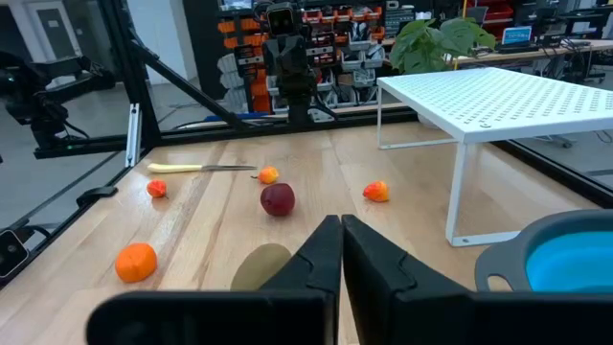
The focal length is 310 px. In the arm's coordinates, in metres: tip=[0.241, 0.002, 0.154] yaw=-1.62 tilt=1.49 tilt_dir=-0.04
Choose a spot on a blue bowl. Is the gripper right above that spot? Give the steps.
Blue bowl: pixel (556, 259)
Spot straight below the gripper: below the image
Offset right in the image ≈ 0.174 m
Offset up in the image ≈ 0.100 m
Image right, in the arm's axes = (cos(yaw), sin(yaw)) = (cos(-1.62), sin(-1.62)) = (-0.049, -0.999)
Image up, in the arm's axes = (-sin(yaw), cos(yaw)) = (0.999, -0.049)
Move = offset right * image right + offset up * image up = 0.174 * (-0.049, -0.999) + 0.100 * (0.999, -0.049) = (0.091, -0.179) m
Goal = tip + move = (0.241, 0.002) + (0.091, -0.179) = (0.332, -0.177) m
Length of the move = sqrt(0.091^2 + (-0.179)^2) = 0.201 m
Lined up (within 0.02 m)? 0.201 >= 0.02, so no
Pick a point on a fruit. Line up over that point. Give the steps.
Fruit: pixel (278, 199)
Spot straight below the gripper: below the image
Offset right in the image ≈ -0.065 m
Offset up in the image ≈ 0.268 m
Image right, in the arm's axes = (cos(yaw), sin(yaw)) = (cos(-1.62), sin(-1.62)) = (-0.049, -0.999)
Image up, in the arm's axes = (-sin(yaw), cos(yaw)) = (0.999, -0.049)
Move = offset right * image right + offset up * image up = -0.065 * (-0.049, -0.999) + 0.268 * (0.999, -0.049) = (0.271, 0.052) m
Goal = tip + move = (0.241, 0.002) + (0.271, 0.052) = (0.512, 0.054) m
Length of the move = sqrt(0.271^2 + 0.052^2) = 0.276 m
Lined up before moving (within 0.02 m)? 0.276 >= 0.02, so no
